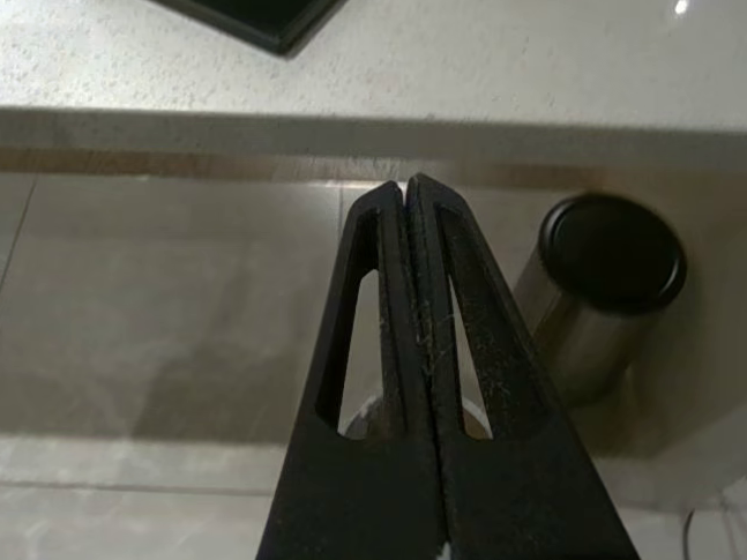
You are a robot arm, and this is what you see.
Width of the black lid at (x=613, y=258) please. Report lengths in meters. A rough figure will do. about 0.20 meters
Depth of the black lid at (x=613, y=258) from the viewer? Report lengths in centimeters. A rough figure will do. about 103 centimeters
